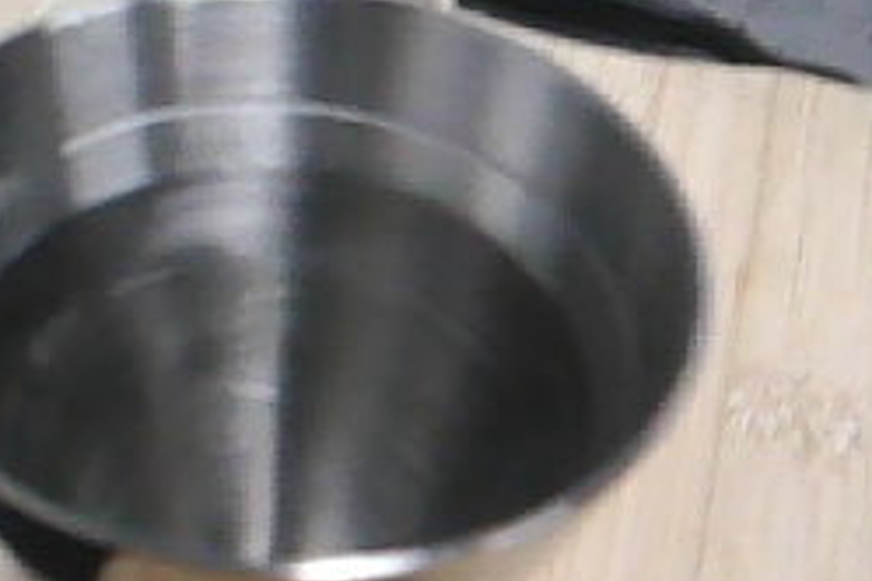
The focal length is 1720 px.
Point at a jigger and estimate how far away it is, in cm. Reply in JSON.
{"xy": [278, 295], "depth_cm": 11.4}
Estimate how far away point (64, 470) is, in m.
0.108
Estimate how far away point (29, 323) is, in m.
0.107
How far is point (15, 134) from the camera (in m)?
0.105
